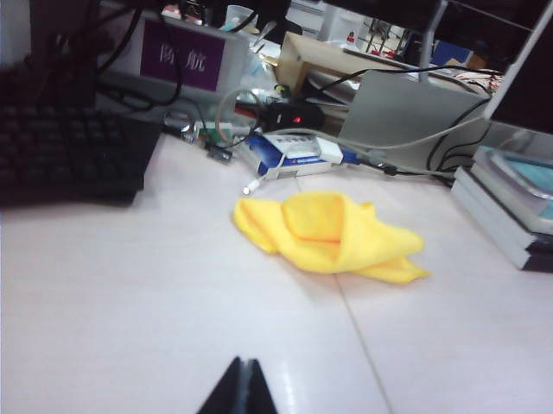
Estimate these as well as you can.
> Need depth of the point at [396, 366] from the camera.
37.6cm
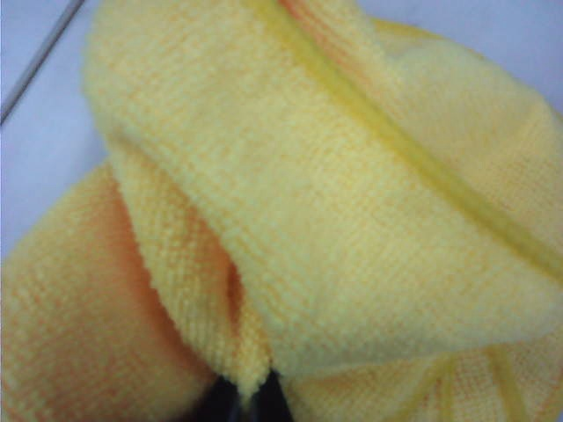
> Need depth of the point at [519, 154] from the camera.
12.8cm
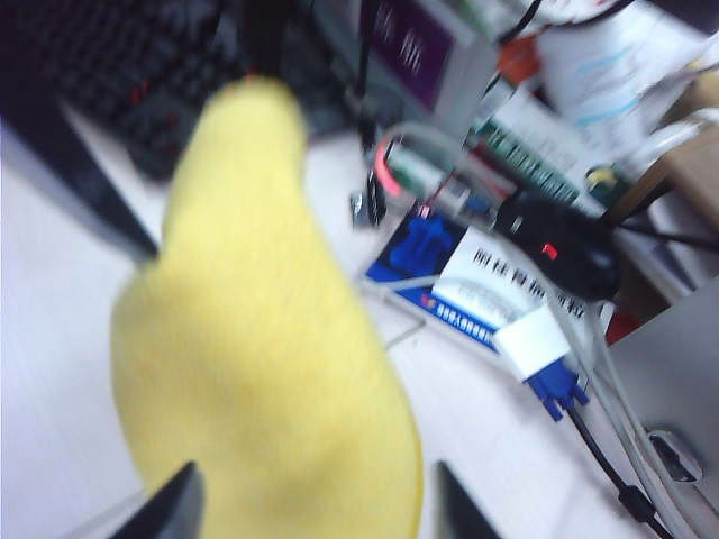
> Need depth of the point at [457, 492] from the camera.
9.6cm
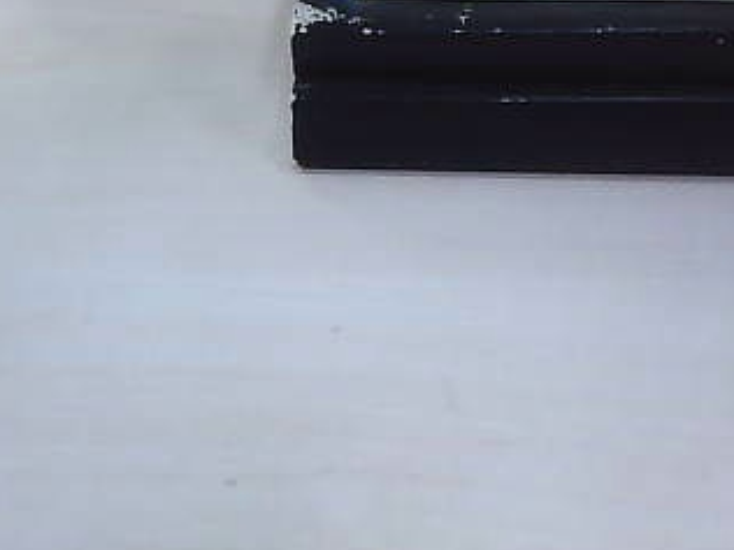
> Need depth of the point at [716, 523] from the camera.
24.7cm
